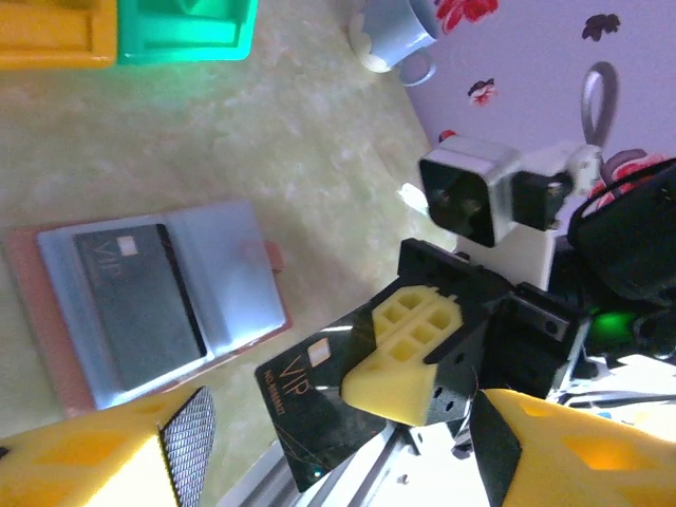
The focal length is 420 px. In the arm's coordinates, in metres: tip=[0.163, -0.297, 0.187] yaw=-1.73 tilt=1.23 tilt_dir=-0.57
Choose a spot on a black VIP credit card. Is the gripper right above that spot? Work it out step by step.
Black VIP credit card: pixel (146, 316)
Going straight down, the gripper lands at: (69, 433)
Gap right in the picture ~ 0.015 m
Gap up in the picture ~ 0.061 m
Picture right, in the arm's axes = (cos(yaw), sin(yaw)) = (cos(-1.73), sin(-1.73)) = (-0.159, -0.987)
Picture up, in the arm's axes = (-sin(yaw), cos(yaw)) = (0.987, -0.159)
Move = gap right * picture right + gap up * picture up = 0.015 * (-0.159, -0.987) + 0.061 * (0.987, -0.159) = (0.058, -0.025) m
Goal = tip + move = (0.163, -0.297) + (0.058, -0.025) = (0.221, -0.322) m
Length of the move = sqrt(0.058**2 + (-0.025)**2) = 0.063 m
Lined up (within 0.02 m)? 0.063 >= 0.02, so no
